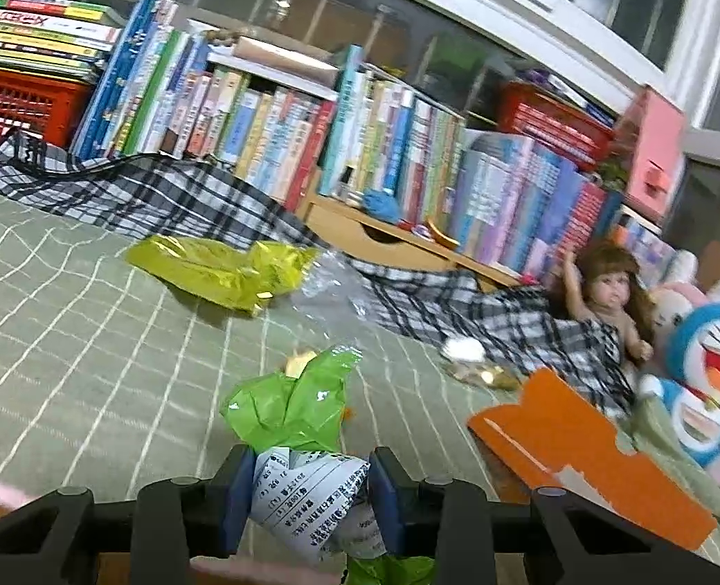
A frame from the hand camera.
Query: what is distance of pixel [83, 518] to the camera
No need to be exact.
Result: About 76 mm.
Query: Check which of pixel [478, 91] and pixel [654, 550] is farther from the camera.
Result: Pixel [478, 91] sits farther back.
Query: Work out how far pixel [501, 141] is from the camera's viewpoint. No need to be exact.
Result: Depth: 820 mm.
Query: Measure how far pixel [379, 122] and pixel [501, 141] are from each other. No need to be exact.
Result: Around 205 mm, point to point.
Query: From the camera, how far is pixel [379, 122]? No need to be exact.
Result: Looks like 809 mm.
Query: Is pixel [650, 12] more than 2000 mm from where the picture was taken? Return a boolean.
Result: false
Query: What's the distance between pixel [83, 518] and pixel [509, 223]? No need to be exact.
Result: Around 855 mm, point to point.
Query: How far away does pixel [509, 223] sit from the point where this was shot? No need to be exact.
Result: That's 859 mm.
